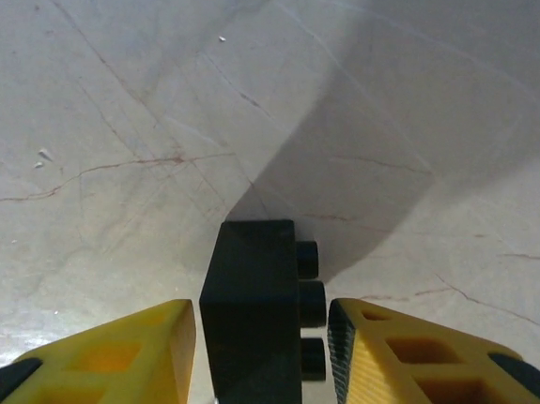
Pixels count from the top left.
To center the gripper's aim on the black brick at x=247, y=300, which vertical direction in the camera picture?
up
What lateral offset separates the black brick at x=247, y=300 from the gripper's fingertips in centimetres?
left 0.3
